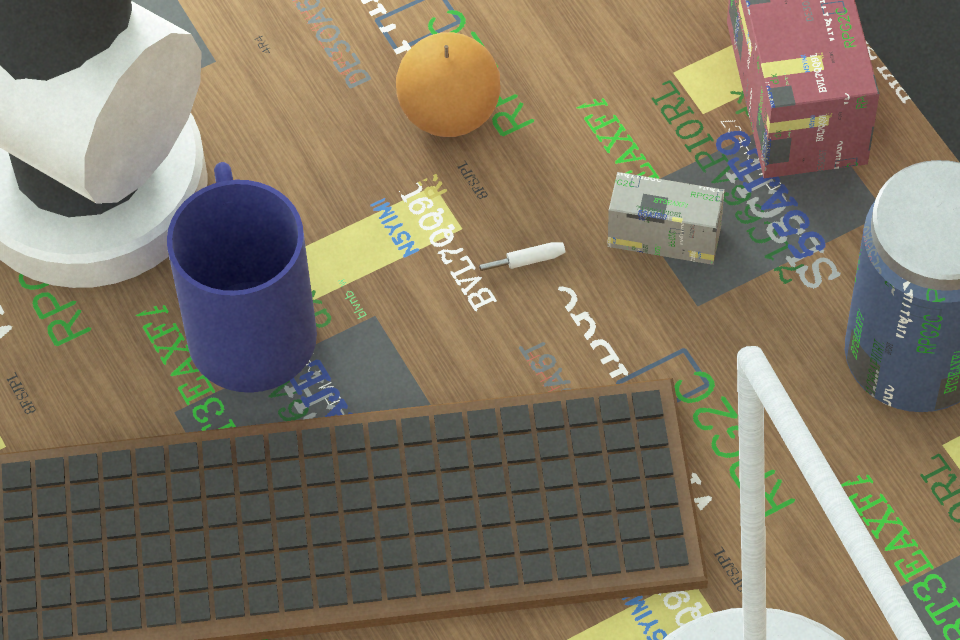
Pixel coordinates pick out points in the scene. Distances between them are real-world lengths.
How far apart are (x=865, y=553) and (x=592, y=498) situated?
423mm

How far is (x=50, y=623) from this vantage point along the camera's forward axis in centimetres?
163.1

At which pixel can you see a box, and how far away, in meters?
(665, 218), 1.728 meters

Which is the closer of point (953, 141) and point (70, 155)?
point (70, 155)

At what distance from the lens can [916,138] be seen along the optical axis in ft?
5.915

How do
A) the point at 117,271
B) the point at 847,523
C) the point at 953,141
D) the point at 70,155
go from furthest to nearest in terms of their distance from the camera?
the point at 953,141 → the point at 117,271 → the point at 70,155 → the point at 847,523

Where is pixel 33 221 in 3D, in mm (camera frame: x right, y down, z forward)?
(-263, -58, 1744)

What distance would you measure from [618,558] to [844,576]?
12.8 centimetres

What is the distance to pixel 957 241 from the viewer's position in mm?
1590

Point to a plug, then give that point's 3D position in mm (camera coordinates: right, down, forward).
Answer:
(527, 256), at (28, -38, 1755)

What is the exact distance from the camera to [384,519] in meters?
1.659

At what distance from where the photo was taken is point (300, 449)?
168.6cm

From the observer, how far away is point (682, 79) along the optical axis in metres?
1.829

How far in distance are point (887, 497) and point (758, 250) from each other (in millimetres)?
178

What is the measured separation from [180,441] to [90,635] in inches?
5.05

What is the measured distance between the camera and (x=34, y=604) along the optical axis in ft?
5.370

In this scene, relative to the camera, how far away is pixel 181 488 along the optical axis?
1672 millimetres

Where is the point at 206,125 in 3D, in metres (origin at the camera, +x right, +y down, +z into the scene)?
(-0.168, -0.119, 1.819)

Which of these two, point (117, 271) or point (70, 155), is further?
point (117, 271)
